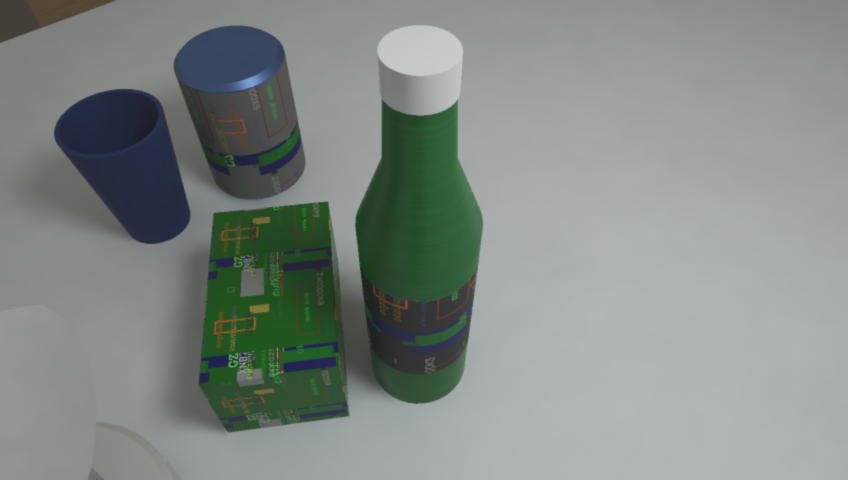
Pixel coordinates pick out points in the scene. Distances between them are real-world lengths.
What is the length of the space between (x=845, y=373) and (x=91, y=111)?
1.704 feet

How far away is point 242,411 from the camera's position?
347 mm

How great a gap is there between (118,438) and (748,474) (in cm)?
35.0

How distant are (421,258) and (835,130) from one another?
0.463 m

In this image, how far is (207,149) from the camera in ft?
1.471

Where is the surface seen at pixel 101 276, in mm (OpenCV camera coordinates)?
(-227, 26, 436)

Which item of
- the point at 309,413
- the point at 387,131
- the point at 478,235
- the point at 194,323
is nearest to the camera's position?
the point at 387,131

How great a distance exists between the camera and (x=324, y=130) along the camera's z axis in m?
0.533

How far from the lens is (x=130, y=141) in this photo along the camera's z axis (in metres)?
0.439

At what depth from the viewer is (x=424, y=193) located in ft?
0.822

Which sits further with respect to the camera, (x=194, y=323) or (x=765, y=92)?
(x=765, y=92)

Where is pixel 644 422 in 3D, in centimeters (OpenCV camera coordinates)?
(13.3, 11.0, 37.3)

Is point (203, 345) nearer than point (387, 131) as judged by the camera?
No

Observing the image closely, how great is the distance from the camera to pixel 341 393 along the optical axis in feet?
1.139

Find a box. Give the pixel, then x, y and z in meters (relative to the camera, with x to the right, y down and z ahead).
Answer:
[273,319], at (-0.083, 0.044, 0.341)

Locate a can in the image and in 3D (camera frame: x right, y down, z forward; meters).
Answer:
[242, 109], at (-0.120, -0.087, 0.410)

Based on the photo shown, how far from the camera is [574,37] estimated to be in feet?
2.045

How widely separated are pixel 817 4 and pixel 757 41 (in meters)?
0.112

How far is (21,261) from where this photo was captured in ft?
1.454
